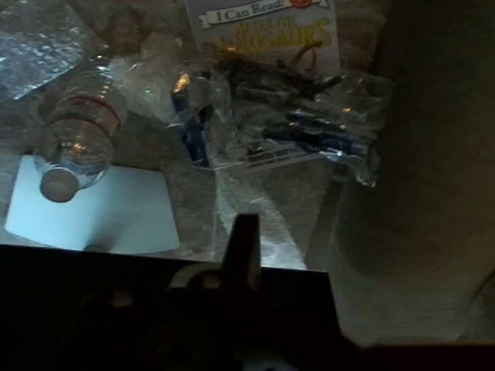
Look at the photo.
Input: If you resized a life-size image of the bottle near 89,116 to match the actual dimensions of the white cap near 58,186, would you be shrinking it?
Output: Yes
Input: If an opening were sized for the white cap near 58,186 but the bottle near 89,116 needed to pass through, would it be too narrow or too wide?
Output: Too narrow
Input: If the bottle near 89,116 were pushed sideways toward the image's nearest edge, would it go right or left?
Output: Left
